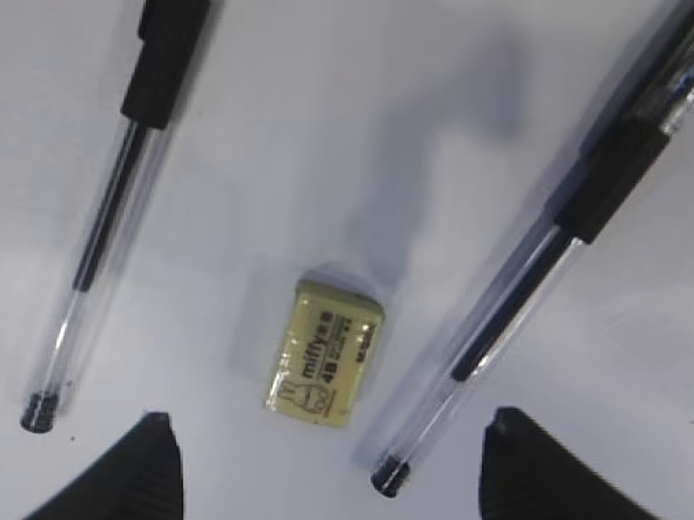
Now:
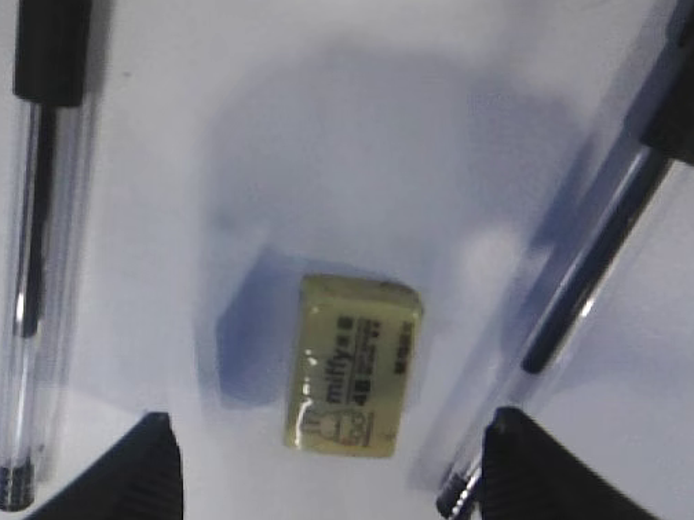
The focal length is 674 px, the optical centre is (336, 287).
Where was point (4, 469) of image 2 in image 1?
[36, 396]
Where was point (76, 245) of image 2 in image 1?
[135, 229]
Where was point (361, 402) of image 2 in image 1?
[328, 380]
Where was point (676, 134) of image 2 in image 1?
[579, 219]
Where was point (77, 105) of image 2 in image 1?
[162, 129]
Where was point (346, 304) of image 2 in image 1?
[328, 303]
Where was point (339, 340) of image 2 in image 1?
[319, 329]
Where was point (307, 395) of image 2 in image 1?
[287, 368]
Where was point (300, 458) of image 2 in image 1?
[274, 419]
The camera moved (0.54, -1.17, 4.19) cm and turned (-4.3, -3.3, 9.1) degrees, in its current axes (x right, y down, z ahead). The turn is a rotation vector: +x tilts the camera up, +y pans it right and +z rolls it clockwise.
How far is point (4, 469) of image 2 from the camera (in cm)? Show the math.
In image 1: (36, 396)
Lens distortion: small
Corrected for the turn = (36, 396) rotated by (4.3, 3.3, -9.1) degrees = (101, 384)
Parallax in x = 101 - 4 = 97 px
Pixels from centre = 101 - 336 = -235 px
Depth = (focal length × move right - pixels from centre × move ahead) / parallax = (674 × 0.54 - (-235) × 4.19) / 97 = (363.96 - (-984.65)) / 97 = 1348.61 / 97 = 13.9 cm
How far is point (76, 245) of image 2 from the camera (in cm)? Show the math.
In image 1: (135, 229)
Lens distortion: small
Corrected for the turn = (135, 229) rotated by (4.3, 3.3, -9.1) degrees = (165, 208)
Parallax in x = 165 - 76 = 89 px
Pixels from centre = 165 - 336 = -171 px
Depth = (focal length × move right - pixels from centre × move ahead) / parallax = (674 × 0.54 - (-171) × 4.19) / 89 = (363.96 - (-716.49)) / 89 = 1080.45 / 89 = 12.1 cm
